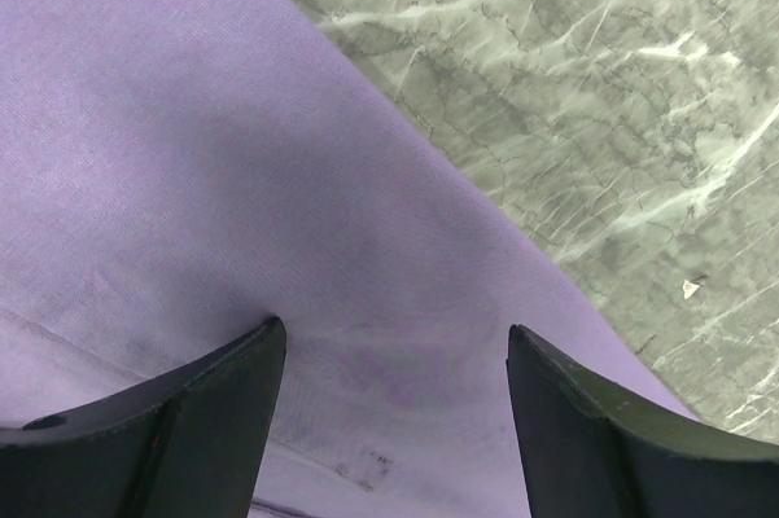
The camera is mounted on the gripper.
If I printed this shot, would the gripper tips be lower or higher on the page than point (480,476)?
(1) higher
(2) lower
1
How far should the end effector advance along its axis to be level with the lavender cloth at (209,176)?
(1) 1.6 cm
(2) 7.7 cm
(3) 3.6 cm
1
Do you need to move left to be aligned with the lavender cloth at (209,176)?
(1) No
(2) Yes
2
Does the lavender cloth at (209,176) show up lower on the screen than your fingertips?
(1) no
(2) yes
1
